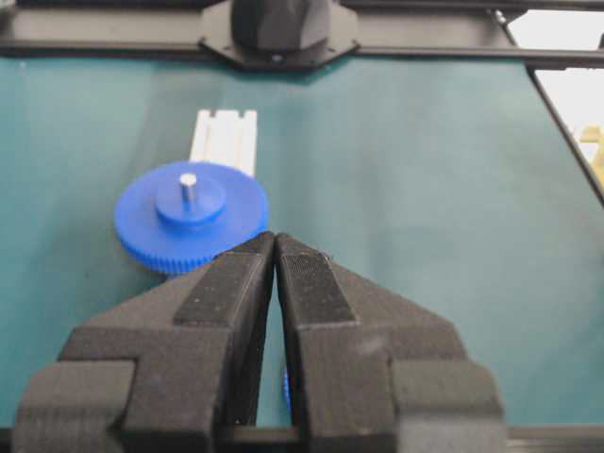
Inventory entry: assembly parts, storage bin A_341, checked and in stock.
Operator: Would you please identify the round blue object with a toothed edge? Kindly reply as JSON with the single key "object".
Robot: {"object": "gear"}
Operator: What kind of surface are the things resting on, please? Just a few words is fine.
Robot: A flat teal-green work surface
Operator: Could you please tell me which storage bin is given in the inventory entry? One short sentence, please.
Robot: The storage bin is A_341.
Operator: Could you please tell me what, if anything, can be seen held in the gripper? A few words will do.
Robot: Nothing that can be seen
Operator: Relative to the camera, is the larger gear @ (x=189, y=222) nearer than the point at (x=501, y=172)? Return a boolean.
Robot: True
